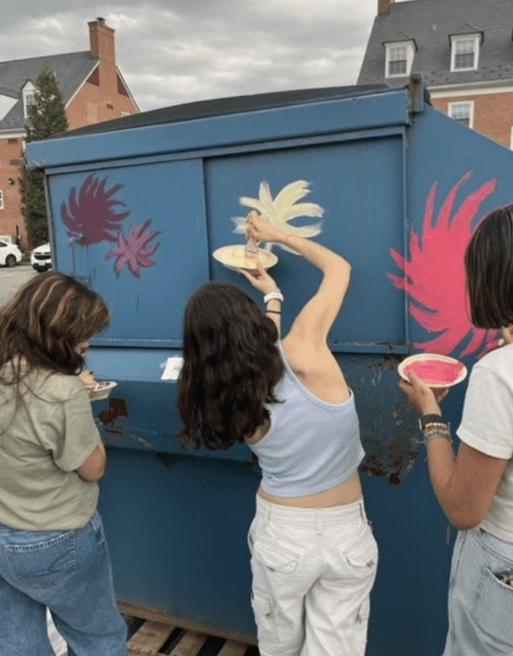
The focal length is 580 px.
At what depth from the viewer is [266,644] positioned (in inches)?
69.8

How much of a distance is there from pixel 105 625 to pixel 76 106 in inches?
1235

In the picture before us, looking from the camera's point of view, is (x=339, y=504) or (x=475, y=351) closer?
(x=339, y=504)

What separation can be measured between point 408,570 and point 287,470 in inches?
33.7

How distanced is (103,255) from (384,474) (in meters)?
1.48

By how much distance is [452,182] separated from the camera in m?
1.94

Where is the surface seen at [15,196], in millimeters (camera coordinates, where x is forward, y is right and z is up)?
(29344, -12141, 6607)

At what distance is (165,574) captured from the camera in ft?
8.65

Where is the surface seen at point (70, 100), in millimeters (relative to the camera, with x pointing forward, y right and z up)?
(29055, -9294, 11364)

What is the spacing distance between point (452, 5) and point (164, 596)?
28.8 metres

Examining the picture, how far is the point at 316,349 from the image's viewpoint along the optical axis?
66.2 inches

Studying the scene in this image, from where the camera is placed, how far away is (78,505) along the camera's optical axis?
1.77 m

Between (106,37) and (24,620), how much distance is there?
33035 mm

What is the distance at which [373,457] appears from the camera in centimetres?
215

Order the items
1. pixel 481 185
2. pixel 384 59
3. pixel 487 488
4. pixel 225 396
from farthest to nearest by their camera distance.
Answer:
pixel 384 59 > pixel 481 185 > pixel 225 396 > pixel 487 488

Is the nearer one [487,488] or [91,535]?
[487,488]

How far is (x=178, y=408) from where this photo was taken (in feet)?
5.64

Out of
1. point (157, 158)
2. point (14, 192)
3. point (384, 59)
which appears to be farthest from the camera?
point (14, 192)

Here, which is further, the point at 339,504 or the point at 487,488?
the point at 339,504

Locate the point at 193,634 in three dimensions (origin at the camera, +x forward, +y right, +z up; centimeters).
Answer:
(258, -28, -135)

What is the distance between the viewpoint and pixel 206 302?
62.7 inches

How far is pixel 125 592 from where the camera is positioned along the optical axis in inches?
109

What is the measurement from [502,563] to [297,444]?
572 mm
